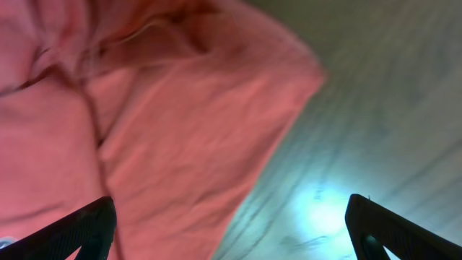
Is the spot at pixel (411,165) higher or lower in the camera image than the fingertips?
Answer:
Higher
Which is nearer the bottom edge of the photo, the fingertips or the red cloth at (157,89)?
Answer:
The fingertips
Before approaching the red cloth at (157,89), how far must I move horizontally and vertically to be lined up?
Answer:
Left 2.4 inches, up 0.8 inches
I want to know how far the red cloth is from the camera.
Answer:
7.7 inches
